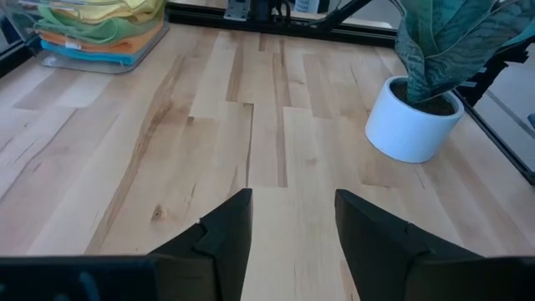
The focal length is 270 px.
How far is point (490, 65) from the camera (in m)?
0.591
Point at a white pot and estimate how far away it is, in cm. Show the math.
Position in the image: (411, 125)
Opposite edges: (375, 101), (445, 136)
Size in pixels = √((445 − 375)² + (136 − 101)²) = 78 px
Real size ≈ 9.5 cm
Distance = focal length × real size / size in pixels = 270 × 9.5 / 78 = 32.9 cm
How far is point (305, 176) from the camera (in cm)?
31.5
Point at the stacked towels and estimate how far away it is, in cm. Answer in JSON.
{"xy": [101, 26], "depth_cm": 38.9}
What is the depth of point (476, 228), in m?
0.290
